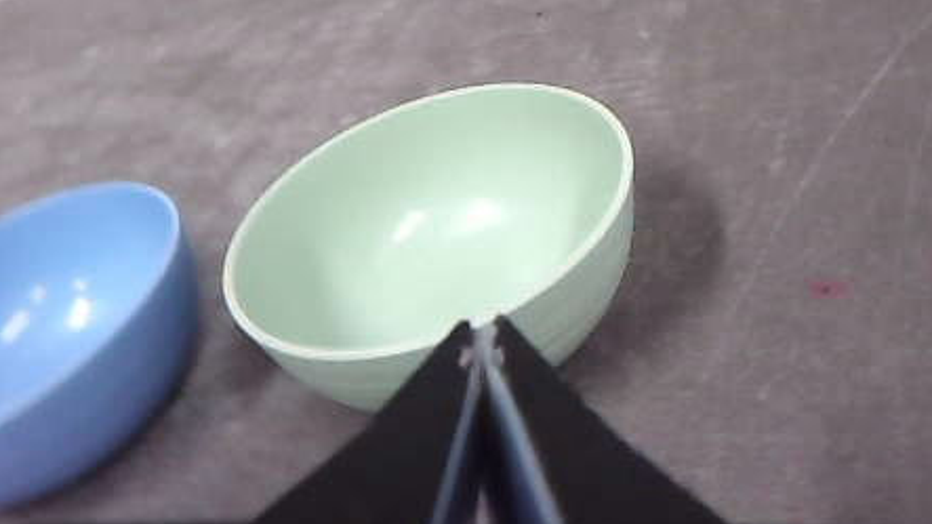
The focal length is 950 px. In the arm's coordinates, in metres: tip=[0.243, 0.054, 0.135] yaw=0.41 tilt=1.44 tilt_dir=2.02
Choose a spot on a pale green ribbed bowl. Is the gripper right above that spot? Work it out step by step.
Pale green ribbed bowl: at (436, 238)
Spot straight below the gripper: below the picture
Offset right in the picture ≈ -0.048 m
Offset up in the picture ≈ 0.195 m
Picture right, in the arm's axes = (cos(yaw), sin(yaw)) = (cos(0.41), sin(0.41)) = (0.917, 0.399)
Picture up, in the arm's axes = (-sin(yaw), cos(yaw)) = (-0.399, 0.917)
Move = offset right × picture right + offset up × picture up = -0.048 × (0.917, 0.399) + 0.195 × (-0.399, 0.917) = (-0.122, 0.160) m
Target = tip + move = (0.243, 0.054) + (-0.122, 0.160) = (0.121, 0.214) m
Length of the move = √((-0.122)² + 0.160²) = 0.201 m
Lined up (within 0.02 m)? 0.201 ≥ 0.02, so no
